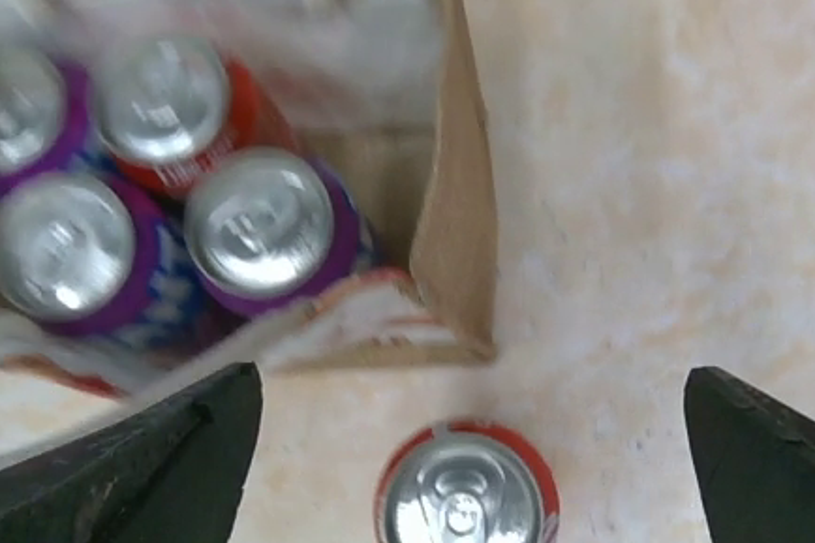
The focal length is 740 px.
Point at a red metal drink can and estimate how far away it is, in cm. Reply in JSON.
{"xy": [181, 104], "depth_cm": 27.8}
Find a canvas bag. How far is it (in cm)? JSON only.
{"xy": [365, 14], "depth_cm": 27.7}
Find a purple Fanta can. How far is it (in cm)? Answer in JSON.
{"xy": [10, 108], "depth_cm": 28.2}
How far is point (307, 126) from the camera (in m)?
0.390
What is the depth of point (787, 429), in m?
0.108
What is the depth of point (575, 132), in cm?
38.9
